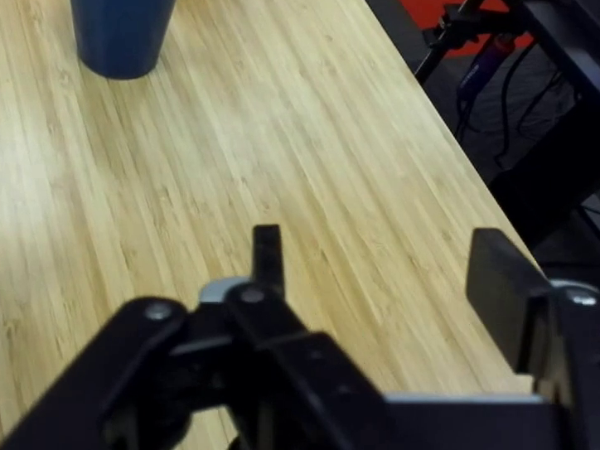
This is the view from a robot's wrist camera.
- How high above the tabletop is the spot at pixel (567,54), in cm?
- about 5 cm
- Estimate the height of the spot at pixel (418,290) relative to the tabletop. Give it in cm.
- about 0 cm
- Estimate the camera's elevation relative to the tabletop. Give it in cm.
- about 33 cm
